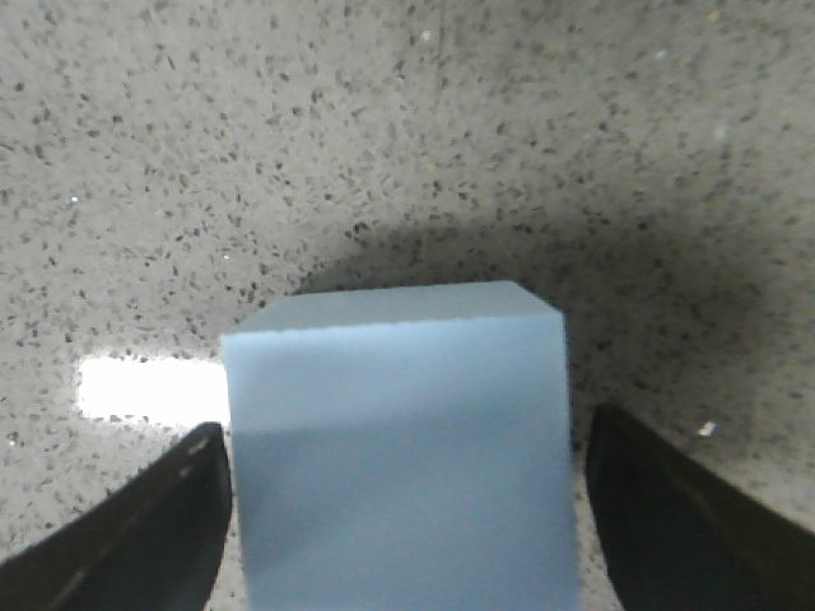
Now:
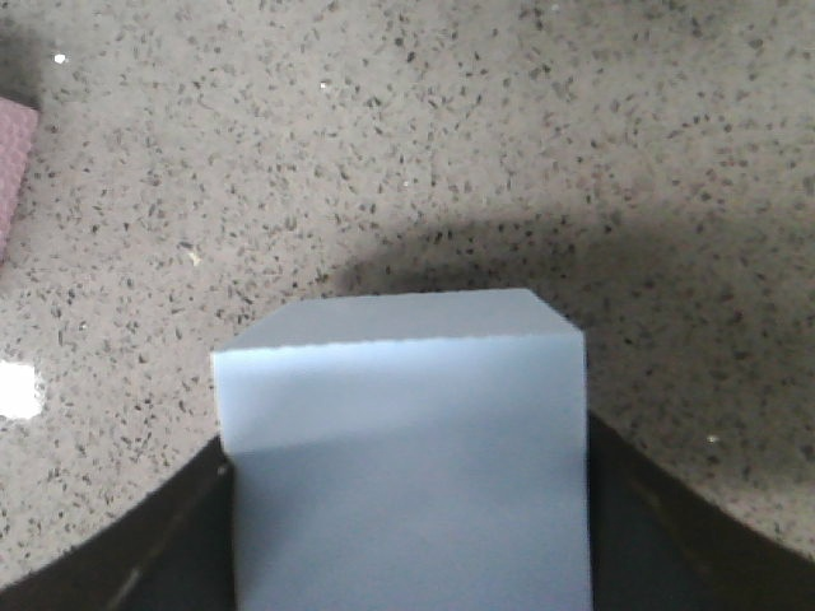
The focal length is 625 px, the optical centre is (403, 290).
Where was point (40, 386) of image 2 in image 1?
out of view
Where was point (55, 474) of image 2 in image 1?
out of view
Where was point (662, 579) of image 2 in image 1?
on the gripper
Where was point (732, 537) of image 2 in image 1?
on the gripper
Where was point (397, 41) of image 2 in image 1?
out of view
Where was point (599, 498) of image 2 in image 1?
on the gripper
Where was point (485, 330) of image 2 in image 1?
moved
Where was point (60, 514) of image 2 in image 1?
out of view
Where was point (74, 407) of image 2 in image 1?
out of view
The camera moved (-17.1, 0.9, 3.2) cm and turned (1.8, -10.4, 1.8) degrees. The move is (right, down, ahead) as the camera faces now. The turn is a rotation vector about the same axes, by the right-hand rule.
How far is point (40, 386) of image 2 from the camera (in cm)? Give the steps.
In image 1: out of view, so can't triangulate
Estimated depth ≈ 19.5 cm
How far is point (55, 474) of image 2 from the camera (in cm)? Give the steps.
In image 1: out of view, so can't triangulate
Estimated depth ≈ 19.6 cm
